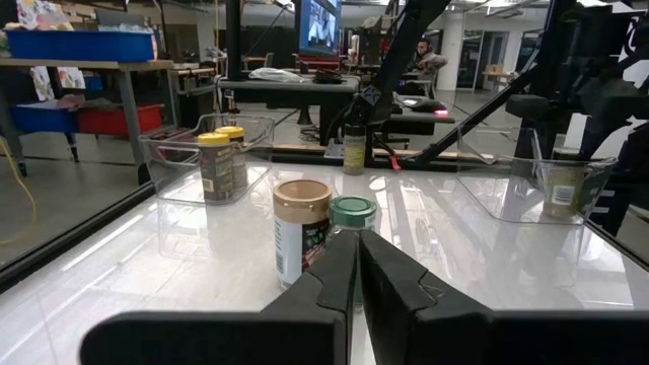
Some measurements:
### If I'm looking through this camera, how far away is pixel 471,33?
The camera is 406.4 centimetres from pixel 471,33.

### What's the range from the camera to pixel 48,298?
Pixel 48,298 sits about 34.4 centimetres away.

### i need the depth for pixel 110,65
215.2 centimetres.

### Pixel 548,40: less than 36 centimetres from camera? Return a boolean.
False

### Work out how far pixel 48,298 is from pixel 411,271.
It comes to 42.5 centimetres.

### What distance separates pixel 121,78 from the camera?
243.1 centimetres.

